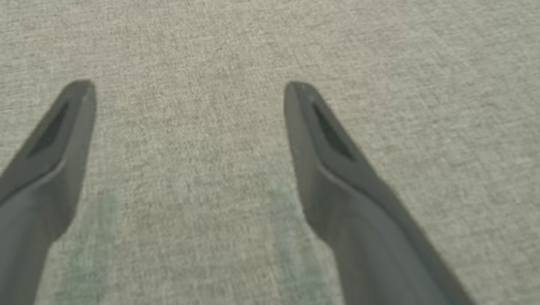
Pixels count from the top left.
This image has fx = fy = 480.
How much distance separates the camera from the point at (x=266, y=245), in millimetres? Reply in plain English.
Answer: The range from the camera to the point at (x=266, y=245) is 123 millimetres.
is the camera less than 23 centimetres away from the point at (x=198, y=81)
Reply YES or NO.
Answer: YES.
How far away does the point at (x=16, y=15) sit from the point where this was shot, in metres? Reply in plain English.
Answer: Relative to the camera, the point at (x=16, y=15) sits at a depth of 0.161 metres.
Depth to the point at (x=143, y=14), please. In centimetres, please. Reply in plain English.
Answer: The depth of the point at (x=143, y=14) is 16.9 centimetres.
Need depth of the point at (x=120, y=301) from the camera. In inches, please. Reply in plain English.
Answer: From the lens, the point at (x=120, y=301) is about 4.3 inches away.
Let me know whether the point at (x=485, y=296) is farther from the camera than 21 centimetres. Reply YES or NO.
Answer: NO.
